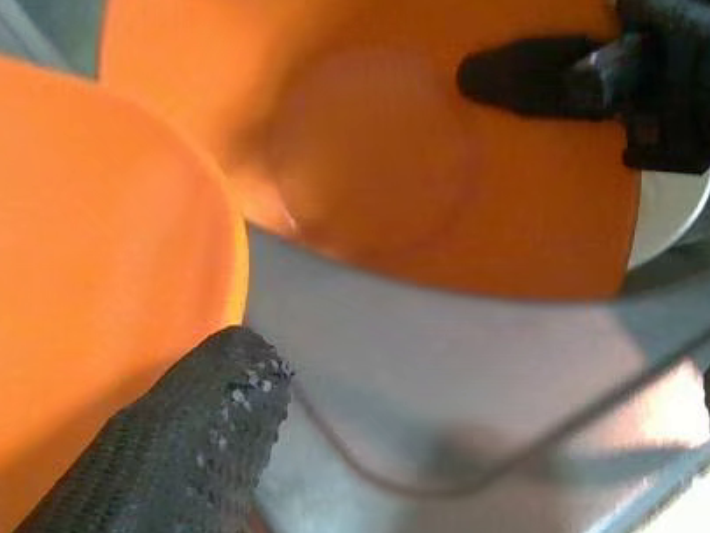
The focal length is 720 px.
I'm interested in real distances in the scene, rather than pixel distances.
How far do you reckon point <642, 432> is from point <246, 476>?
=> Around 8.7 centimeters.
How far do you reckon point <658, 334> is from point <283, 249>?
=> Around 8.9 centimeters.
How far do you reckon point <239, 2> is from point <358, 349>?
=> Around 17.7 centimeters.
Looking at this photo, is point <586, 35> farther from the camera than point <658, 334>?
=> Yes.
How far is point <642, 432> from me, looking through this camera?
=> 13.6 centimeters.
